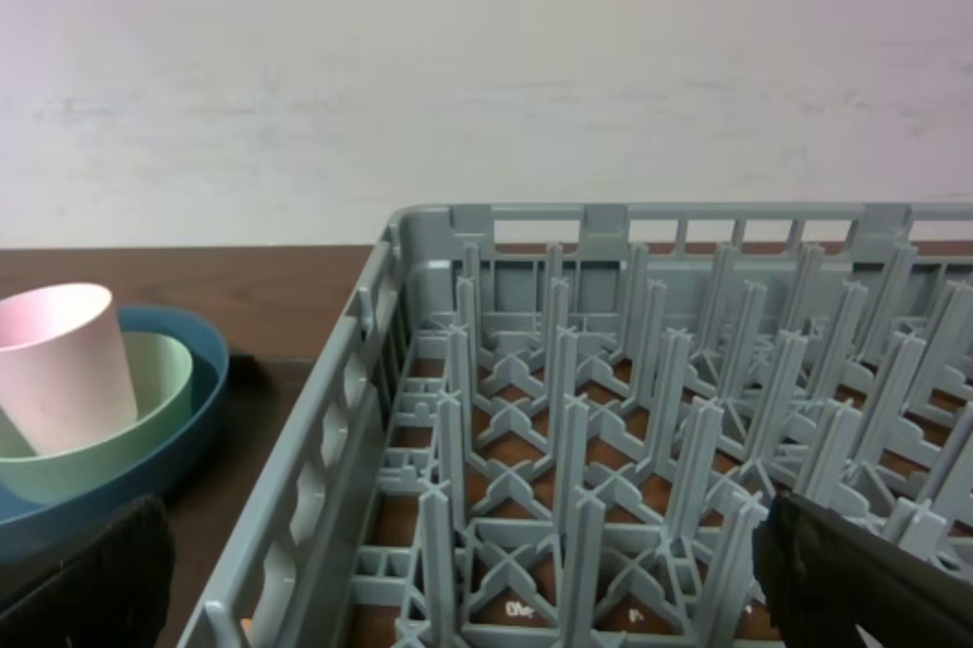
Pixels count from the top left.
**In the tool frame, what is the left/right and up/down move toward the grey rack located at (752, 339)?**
Right by 17 cm and down by 8 cm.

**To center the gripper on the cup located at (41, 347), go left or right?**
Left.

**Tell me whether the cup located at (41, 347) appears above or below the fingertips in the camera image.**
Above.

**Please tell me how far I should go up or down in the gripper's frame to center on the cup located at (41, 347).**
Down by 6 cm.

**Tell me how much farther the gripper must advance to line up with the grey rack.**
24 cm.

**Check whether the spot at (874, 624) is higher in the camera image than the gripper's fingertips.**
No.

